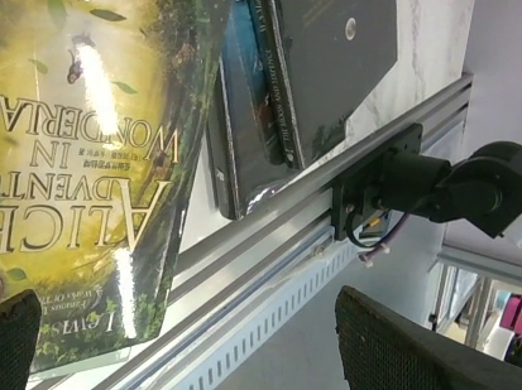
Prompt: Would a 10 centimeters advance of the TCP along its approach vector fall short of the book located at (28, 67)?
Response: No.

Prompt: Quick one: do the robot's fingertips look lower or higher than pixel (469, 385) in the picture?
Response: Higher.

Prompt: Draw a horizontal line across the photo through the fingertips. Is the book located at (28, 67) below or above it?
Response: Above.

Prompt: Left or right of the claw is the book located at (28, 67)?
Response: left

